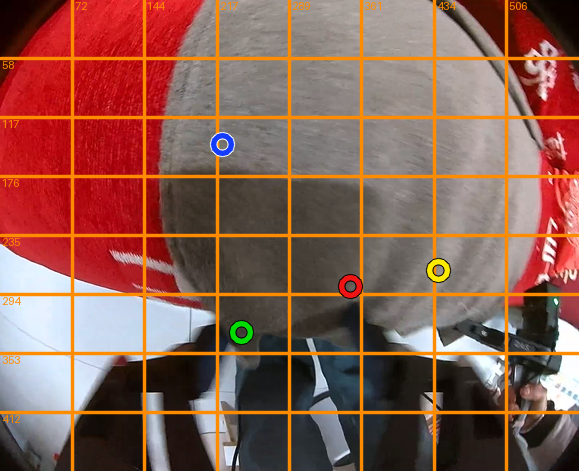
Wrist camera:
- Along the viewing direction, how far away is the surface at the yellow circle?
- 9.3 centimeters
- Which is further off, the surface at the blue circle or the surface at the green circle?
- The surface at the green circle
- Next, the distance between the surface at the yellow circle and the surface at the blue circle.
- 10.7 centimeters
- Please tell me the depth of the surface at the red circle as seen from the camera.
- 8.9 centimeters
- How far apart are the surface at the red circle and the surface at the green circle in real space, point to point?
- 4.9 centimeters
